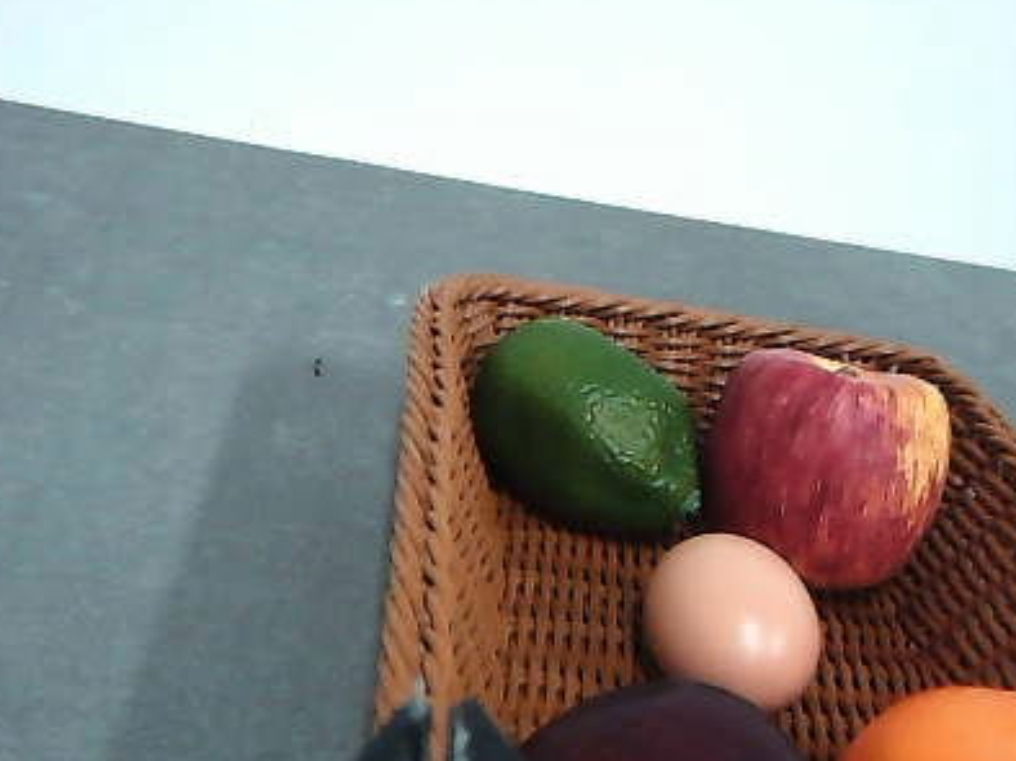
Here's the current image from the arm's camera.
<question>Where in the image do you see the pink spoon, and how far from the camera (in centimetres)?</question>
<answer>not visible</answer>
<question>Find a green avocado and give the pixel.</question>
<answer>x=584, y=426</answer>
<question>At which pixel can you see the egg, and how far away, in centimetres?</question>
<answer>x=731, y=615, 29 cm</answer>
